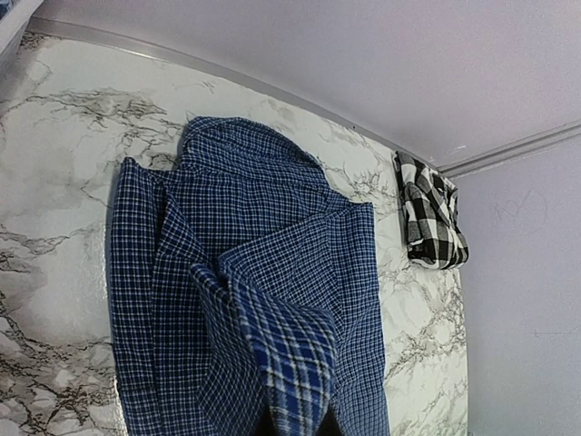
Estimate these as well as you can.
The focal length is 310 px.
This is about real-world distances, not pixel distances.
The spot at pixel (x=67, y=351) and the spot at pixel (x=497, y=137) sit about 80.5 centimetres from each other.
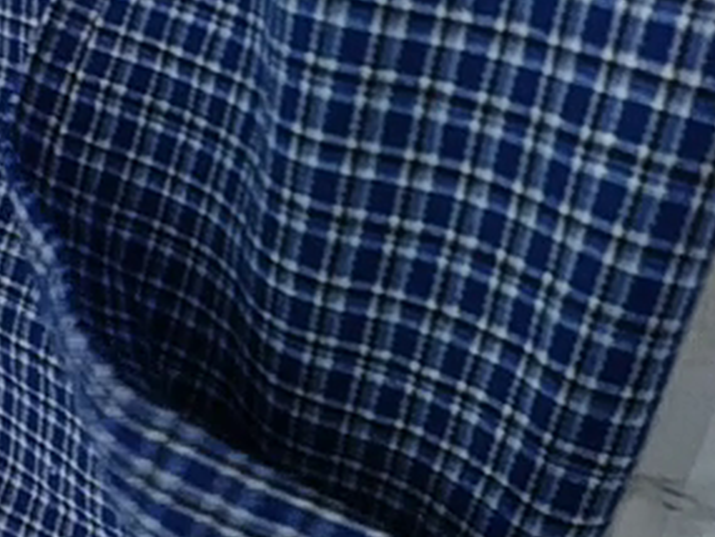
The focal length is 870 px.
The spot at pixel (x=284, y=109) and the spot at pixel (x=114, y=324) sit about 4.5 centimetres from each other.
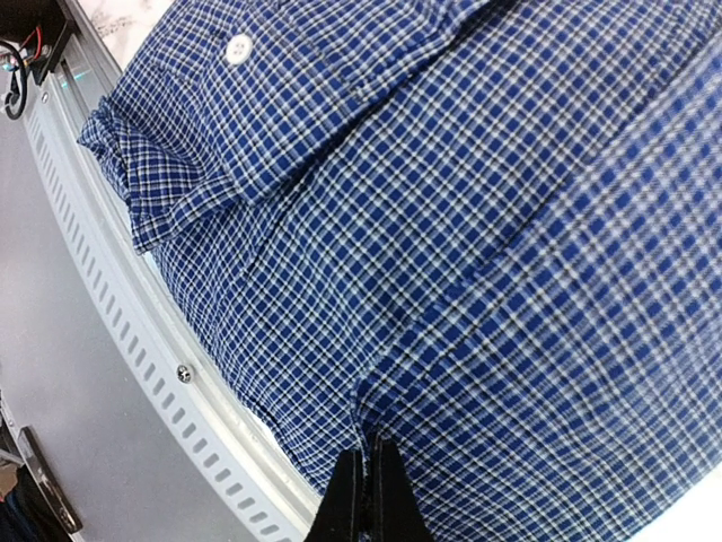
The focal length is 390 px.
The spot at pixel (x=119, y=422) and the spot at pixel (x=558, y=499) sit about 27.4 centimetres from each other.
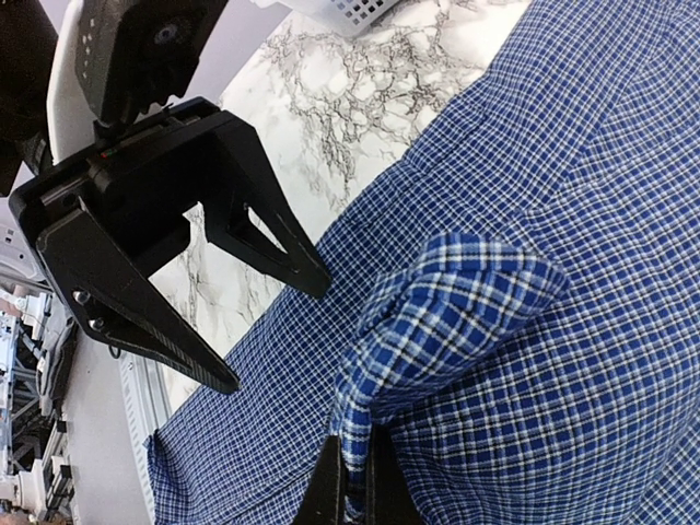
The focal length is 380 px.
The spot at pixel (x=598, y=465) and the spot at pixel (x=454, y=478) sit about 6.3 centimetres from each other.
